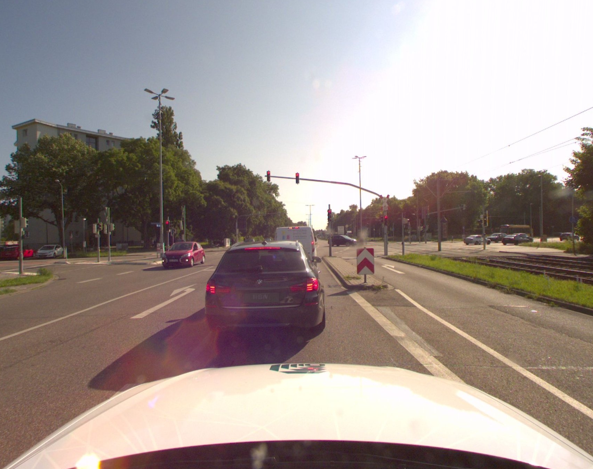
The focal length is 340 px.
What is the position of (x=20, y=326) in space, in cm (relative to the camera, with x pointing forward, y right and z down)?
(633, -525, 172)

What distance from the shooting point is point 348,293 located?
348 inches

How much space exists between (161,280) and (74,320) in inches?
257

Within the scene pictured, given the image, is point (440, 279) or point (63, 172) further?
point (63, 172)

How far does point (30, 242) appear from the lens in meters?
60.4

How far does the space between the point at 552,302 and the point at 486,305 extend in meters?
1.53

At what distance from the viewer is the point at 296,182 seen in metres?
26.8

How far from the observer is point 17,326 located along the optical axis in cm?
640

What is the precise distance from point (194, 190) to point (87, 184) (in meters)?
16.8

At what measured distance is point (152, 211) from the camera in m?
55.5

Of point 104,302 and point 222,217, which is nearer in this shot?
point 104,302

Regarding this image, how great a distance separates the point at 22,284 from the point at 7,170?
46.5 metres

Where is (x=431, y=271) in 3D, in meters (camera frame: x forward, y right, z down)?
(14.55, 5.75, 1.55)

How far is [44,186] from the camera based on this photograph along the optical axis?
45.4 m

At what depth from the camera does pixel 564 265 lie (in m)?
17.8

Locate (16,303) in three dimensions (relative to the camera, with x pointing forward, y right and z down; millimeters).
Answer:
(9119, -7682, 1844)

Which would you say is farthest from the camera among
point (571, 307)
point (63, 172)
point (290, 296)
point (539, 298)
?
point (63, 172)

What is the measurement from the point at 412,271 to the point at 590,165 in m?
21.1

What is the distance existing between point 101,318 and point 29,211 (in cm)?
5532

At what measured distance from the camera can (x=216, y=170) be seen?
6784cm

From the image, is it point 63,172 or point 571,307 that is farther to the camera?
point 63,172

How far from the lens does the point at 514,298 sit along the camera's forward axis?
8.32 m

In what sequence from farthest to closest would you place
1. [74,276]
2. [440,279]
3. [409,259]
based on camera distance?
[409,259] → [74,276] → [440,279]
